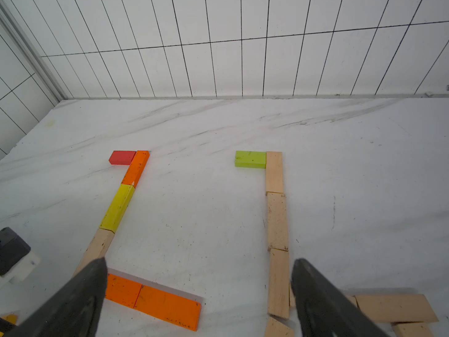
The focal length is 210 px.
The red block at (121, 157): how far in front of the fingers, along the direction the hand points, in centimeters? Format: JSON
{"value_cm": 36}
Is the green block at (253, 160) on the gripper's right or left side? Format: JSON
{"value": "right"}
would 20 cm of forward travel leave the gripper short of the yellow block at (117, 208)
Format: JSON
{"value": true}
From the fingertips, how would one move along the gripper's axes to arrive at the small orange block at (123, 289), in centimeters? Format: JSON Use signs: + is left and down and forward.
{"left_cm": 11, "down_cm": 22, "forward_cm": 12}
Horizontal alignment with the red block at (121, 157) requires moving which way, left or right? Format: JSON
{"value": "left"}
